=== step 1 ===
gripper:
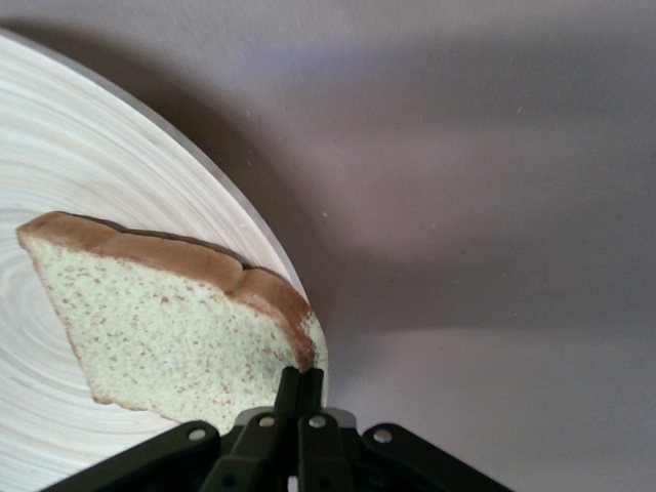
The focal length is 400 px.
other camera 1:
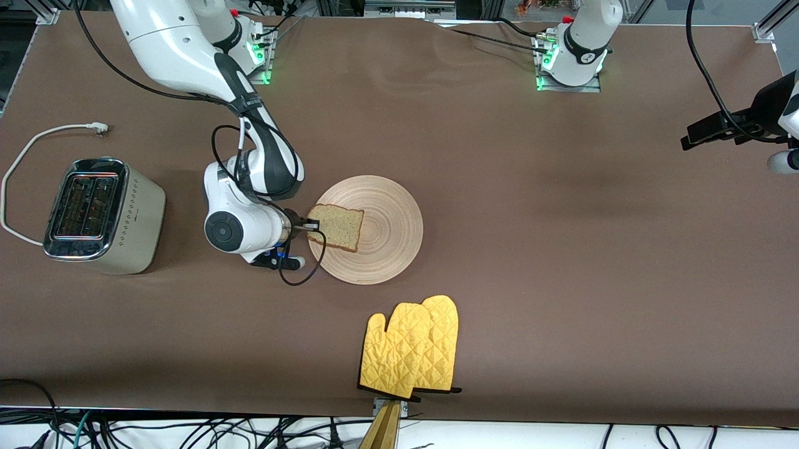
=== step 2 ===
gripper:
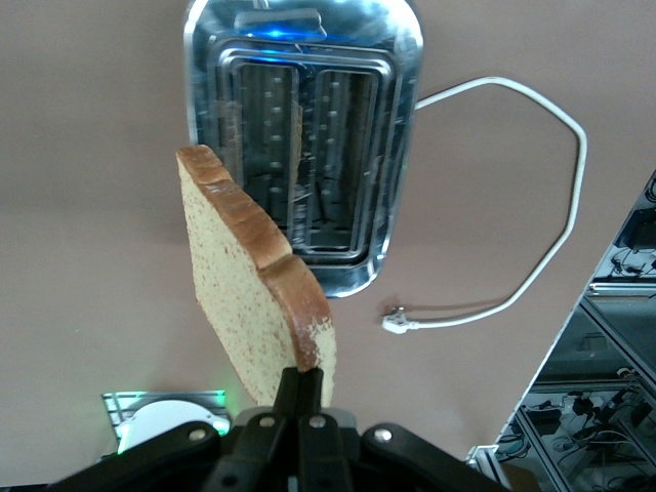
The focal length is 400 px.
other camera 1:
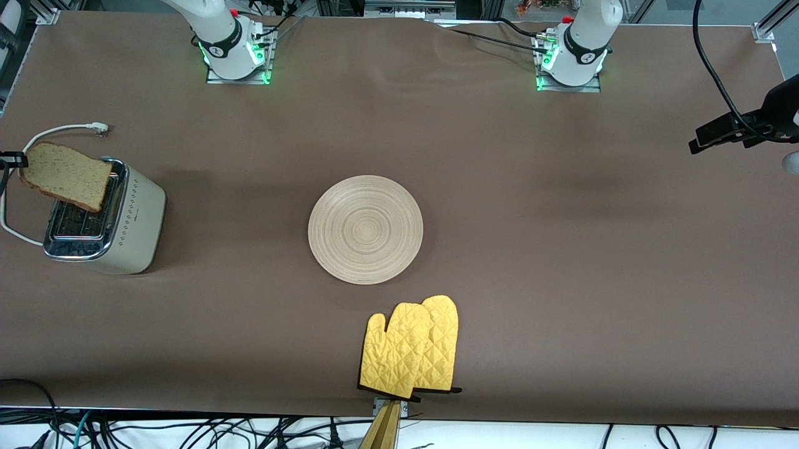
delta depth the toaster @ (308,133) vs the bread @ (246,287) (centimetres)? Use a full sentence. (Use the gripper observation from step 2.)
The range offset of the toaster @ (308,133) beyond the bread @ (246,287) is 9.7 cm.

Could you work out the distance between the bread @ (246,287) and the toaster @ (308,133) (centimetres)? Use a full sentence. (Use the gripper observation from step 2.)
The direct distance between the bread @ (246,287) and the toaster @ (308,133) works out to 13.9 cm.

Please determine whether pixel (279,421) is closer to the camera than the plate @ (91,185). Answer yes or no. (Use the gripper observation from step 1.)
yes

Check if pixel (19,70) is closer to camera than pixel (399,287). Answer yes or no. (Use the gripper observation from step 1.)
yes

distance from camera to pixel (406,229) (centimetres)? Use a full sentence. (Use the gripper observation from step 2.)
From where the picture was taken, pixel (406,229) is about 53.5 cm away.

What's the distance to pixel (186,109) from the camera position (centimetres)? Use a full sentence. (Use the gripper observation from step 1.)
Pixel (186,109) lies at roughly 16.9 cm from the camera.

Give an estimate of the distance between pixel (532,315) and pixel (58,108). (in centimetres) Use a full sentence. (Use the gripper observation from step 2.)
Pixel (532,315) and pixel (58,108) are 71.0 cm apart.

